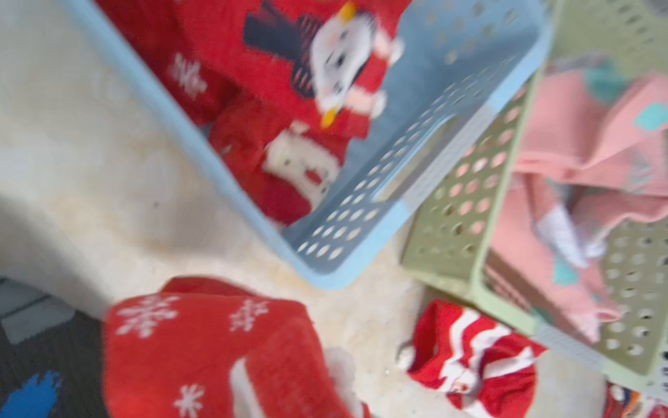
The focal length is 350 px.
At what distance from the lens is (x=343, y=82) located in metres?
0.212

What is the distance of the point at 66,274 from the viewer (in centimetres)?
18.1

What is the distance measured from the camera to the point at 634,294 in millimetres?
325

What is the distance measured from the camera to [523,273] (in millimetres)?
290

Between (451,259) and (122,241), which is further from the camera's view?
(451,259)

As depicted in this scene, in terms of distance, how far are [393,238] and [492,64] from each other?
0.129 meters

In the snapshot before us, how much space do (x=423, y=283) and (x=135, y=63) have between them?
25.0 centimetres

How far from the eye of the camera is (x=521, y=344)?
0.283 meters

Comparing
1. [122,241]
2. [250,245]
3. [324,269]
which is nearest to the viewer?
[324,269]

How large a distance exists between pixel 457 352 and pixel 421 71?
0.692ft

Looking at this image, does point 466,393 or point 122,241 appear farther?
point 466,393

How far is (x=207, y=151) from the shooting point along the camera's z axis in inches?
5.81

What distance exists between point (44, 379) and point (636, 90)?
0.366 metres

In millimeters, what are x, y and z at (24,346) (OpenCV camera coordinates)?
(-150, 62, 142)

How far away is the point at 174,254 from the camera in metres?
0.210

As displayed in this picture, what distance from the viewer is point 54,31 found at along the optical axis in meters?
0.192

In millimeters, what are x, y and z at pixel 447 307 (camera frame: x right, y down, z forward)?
(86, 73, 273)
